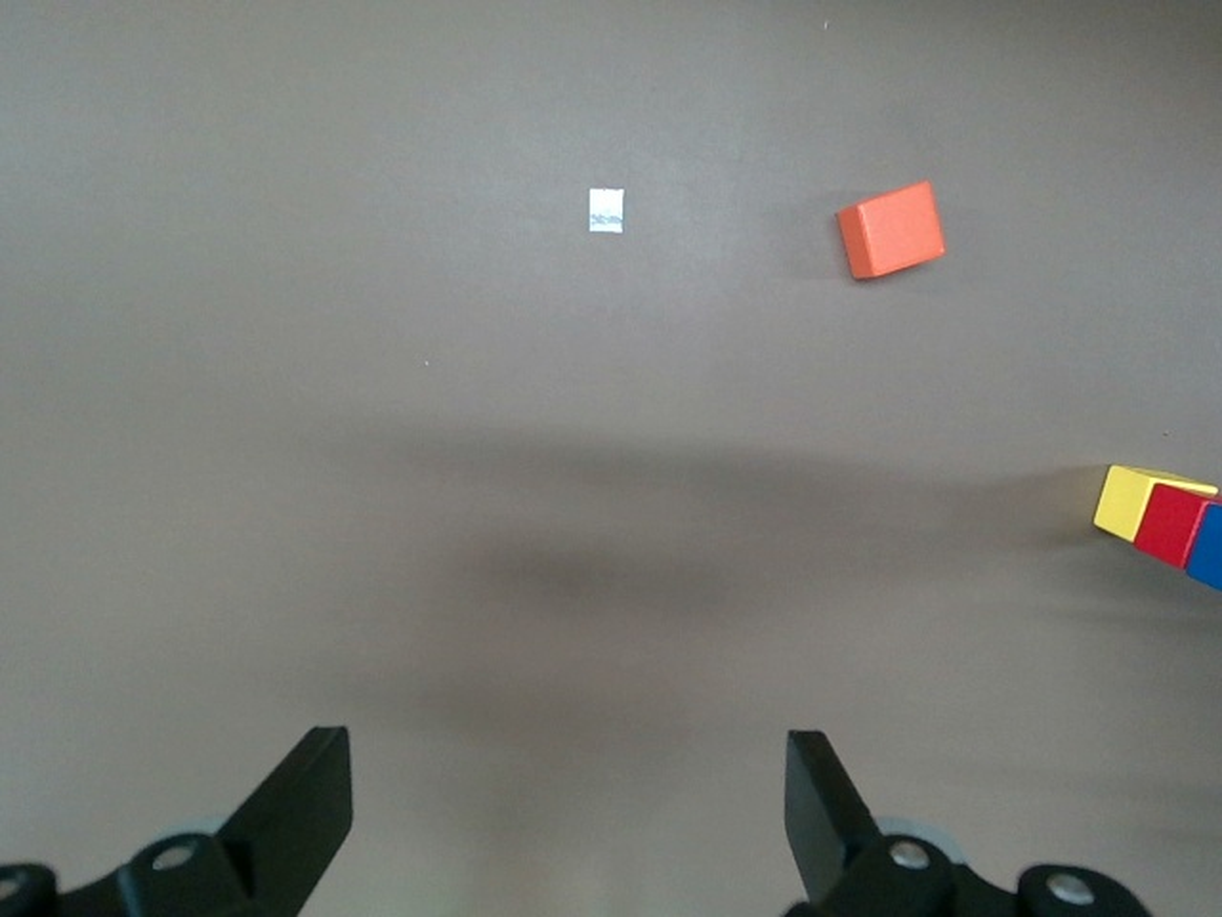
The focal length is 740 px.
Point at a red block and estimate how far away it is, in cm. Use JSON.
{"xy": [1173, 516], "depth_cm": 49.2}
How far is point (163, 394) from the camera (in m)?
0.558
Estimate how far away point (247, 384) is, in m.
0.555
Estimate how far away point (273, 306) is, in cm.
54.1
